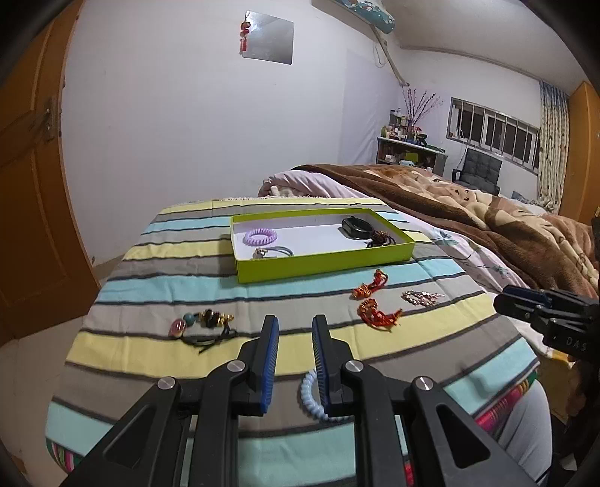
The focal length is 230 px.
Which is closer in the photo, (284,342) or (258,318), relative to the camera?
(284,342)

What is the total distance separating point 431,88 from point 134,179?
3053 millimetres

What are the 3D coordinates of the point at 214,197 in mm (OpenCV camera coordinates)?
(-531, -412, 1364)

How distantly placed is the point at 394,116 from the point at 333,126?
3.735 feet

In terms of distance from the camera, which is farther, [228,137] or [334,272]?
[228,137]

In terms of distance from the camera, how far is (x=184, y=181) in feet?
3.870

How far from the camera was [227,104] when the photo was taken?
1.098m

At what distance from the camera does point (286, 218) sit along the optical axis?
41.7 centimetres

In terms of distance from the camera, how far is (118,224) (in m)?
1.002

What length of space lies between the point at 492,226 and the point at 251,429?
0.942 metres

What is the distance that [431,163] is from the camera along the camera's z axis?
2.071 metres

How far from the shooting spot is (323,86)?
4.753ft

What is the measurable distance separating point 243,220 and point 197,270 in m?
0.133

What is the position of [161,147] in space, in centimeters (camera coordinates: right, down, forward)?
(-74.3, -62.4, 98.8)

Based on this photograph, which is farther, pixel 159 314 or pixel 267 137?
pixel 267 137

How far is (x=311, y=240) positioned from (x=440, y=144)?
269.8 cm

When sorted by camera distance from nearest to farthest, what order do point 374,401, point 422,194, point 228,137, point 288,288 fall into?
point 374,401, point 288,288, point 422,194, point 228,137

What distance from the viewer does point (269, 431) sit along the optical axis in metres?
0.138

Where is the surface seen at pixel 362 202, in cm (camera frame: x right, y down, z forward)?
(17.3, -15.9, 58.4)

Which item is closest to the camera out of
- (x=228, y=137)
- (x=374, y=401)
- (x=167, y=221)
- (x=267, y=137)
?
(x=374, y=401)

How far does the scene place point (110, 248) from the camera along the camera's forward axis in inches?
40.01

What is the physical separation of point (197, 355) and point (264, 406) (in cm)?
15.4

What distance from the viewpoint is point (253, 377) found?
0.251ft
